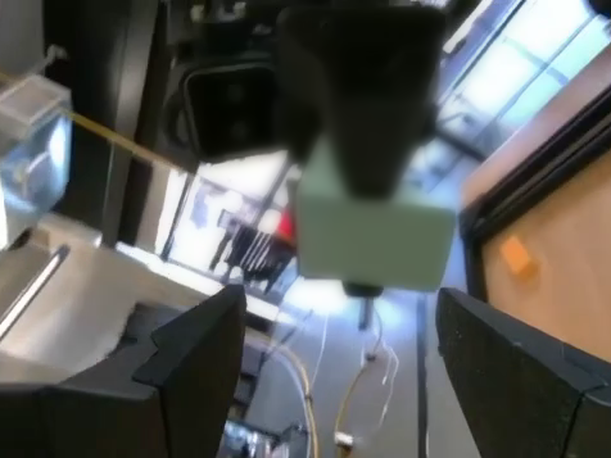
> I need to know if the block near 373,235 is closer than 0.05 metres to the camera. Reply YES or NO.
NO
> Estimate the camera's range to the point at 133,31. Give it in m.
2.26 metres
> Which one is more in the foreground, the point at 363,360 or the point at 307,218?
The point at 307,218
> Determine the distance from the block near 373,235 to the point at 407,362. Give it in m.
1.84 metres
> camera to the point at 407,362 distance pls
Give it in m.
1.81 metres
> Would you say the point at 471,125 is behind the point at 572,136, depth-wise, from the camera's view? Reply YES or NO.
YES
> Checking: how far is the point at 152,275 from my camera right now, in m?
3.23 metres
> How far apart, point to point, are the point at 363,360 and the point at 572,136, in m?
1.81 metres
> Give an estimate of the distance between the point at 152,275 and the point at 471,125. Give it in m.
2.49 metres
